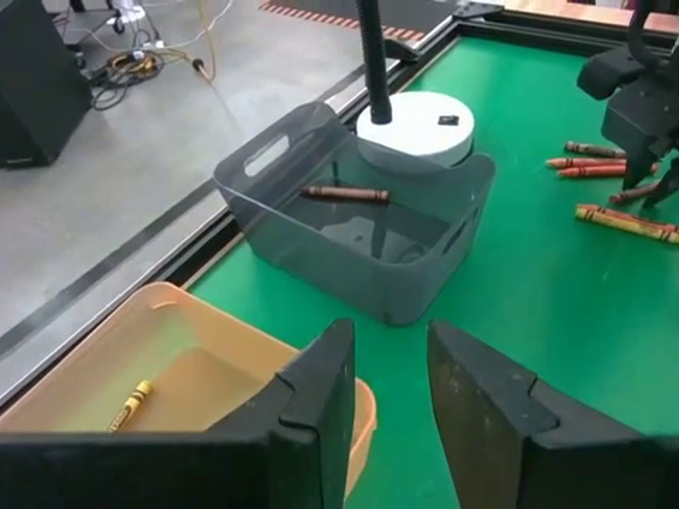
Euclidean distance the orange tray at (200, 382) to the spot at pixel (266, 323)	67 millimetres
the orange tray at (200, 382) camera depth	336 millimetres
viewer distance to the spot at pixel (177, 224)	1782 millimetres
